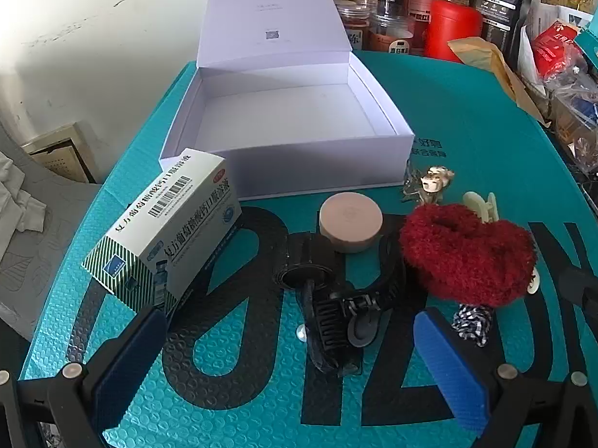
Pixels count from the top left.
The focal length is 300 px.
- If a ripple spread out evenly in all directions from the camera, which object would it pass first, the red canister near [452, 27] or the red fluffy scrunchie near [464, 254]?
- the red fluffy scrunchie
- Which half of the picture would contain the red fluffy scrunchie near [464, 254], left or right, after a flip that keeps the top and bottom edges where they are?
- left
